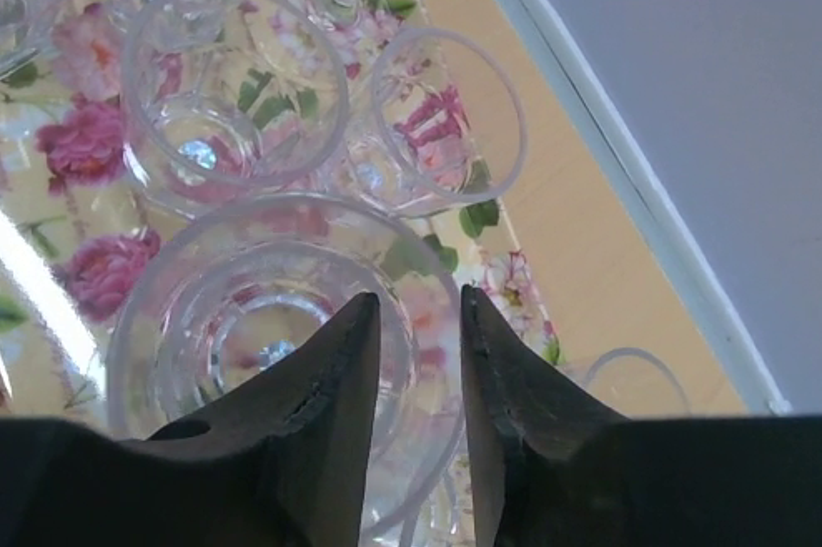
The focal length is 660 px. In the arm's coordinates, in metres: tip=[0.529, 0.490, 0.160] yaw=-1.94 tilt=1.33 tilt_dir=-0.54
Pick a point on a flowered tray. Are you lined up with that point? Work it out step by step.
Flowered tray: at (27, 215)
Going straight down, the gripper lands at: (255, 377)
Gap right in the image ≈ -0.079 m
Gap up in the image ≈ 0.044 m
Image right, in the arm's axes = (cos(yaw), sin(yaw)) = (cos(-1.94), sin(-1.94)) = (-0.361, -0.933)
Image up, in the arm's axes = (-sin(yaw), cos(yaw)) = (0.933, -0.361)
Move = gap right · image right + gap up · image up = -0.079 · (-0.361, -0.933) + 0.044 · (0.933, -0.361) = (0.070, 0.058) m
Goal = tip + move = (0.529, 0.490) + (0.070, 0.058) = (0.599, 0.548) m
Length of the move = √(0.070² + 0.058²) = 0.091 m
Lined up (within 0.02 m)? 0.091 ≥ 0.02, so no
